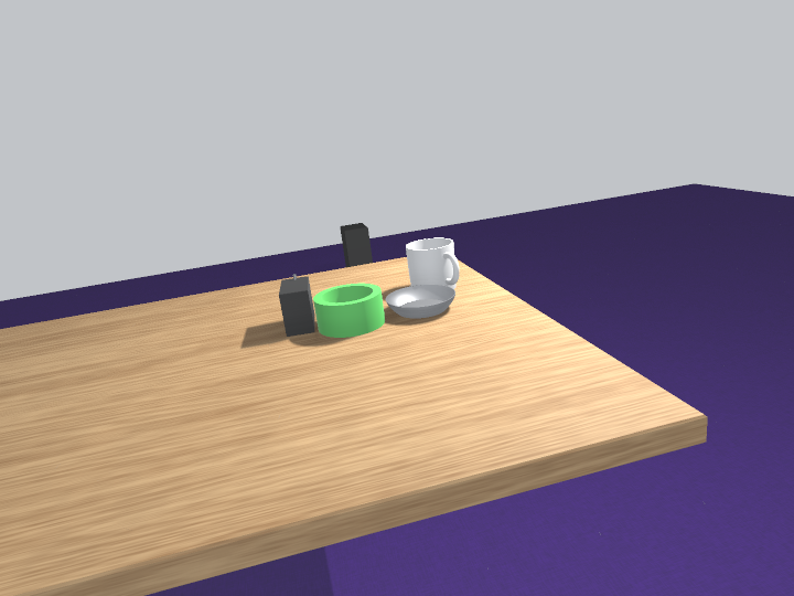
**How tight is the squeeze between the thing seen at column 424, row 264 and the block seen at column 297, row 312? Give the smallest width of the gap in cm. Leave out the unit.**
16.8

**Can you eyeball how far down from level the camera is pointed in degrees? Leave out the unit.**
18

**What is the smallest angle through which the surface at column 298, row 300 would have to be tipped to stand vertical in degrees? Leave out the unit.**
0

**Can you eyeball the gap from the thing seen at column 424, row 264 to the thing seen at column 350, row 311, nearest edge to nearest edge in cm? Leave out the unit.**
9.9

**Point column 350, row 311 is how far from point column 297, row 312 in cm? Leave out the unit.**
8.5

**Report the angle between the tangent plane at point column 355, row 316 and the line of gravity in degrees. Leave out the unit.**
0

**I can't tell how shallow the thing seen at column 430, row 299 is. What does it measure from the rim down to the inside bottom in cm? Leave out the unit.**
2.0

